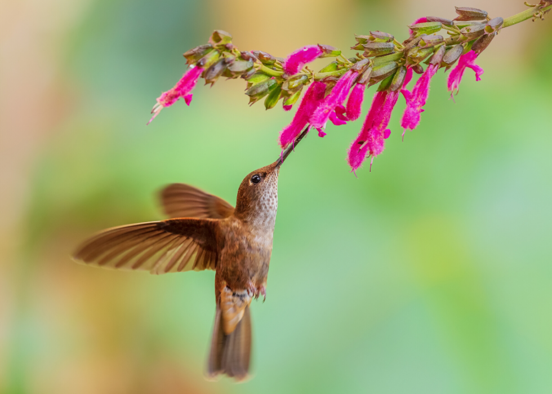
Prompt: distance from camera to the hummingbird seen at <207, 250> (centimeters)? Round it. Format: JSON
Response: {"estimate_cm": 32}

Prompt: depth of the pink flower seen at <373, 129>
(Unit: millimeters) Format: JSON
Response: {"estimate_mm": 253}

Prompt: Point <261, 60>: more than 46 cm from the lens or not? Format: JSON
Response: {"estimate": false}

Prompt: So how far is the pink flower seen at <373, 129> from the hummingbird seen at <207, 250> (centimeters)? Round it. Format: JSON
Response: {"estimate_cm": 11}

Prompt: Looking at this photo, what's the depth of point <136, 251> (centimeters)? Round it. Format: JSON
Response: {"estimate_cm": 30}

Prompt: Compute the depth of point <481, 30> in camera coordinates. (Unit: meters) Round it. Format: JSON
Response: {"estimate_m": 0.23}

